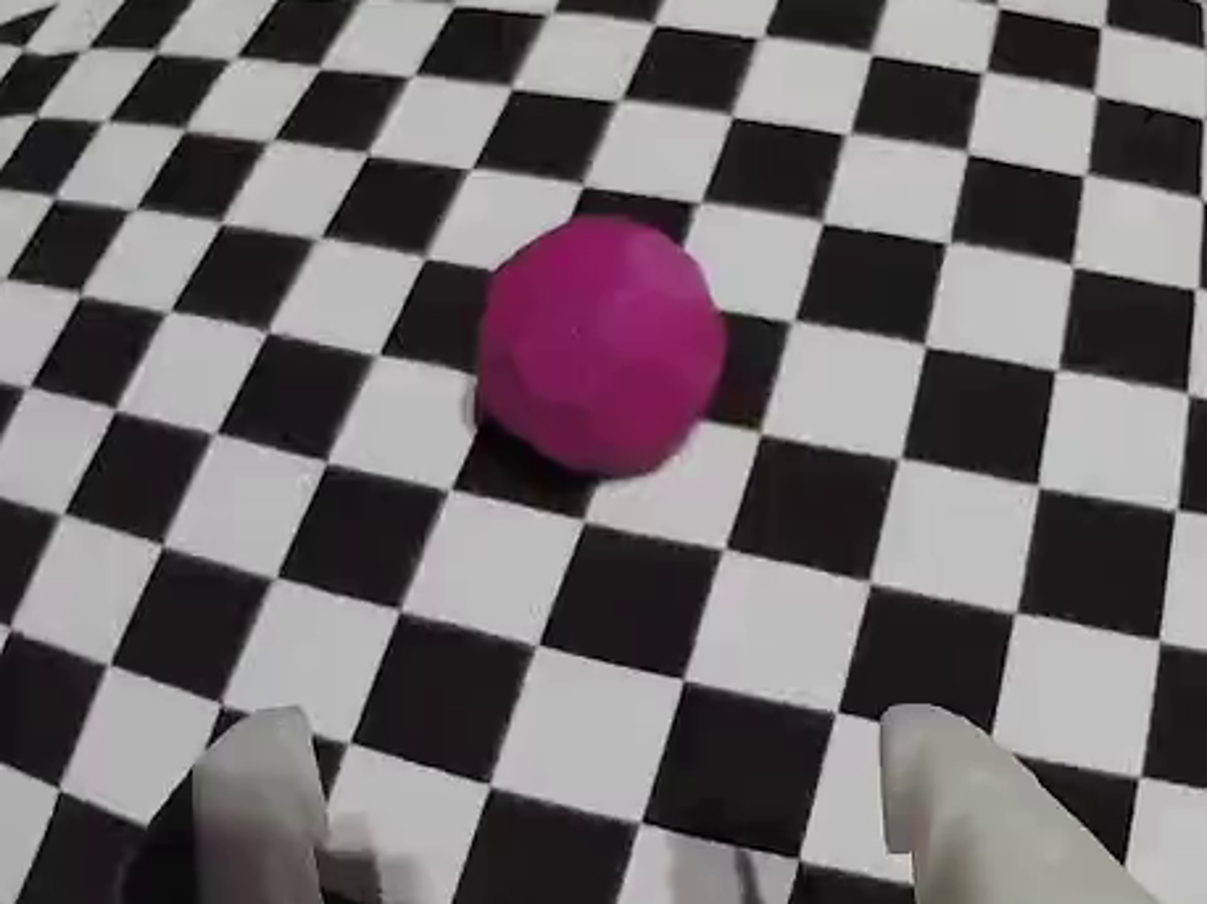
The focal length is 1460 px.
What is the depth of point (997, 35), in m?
0.248
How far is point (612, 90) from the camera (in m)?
0.243
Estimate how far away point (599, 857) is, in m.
0.174
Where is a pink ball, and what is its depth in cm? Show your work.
Location: (604, 343)
Endpoints: (543, 458), (657, 229)
Apparent span = sqrt((657 - 543)**2 + (458 - 229)**2) = 256 px
Physical span ~ 3.4 cm
Distance = focal length * physical span / apparent span = 1460 * 3.4 / 256 = 19.4 cm
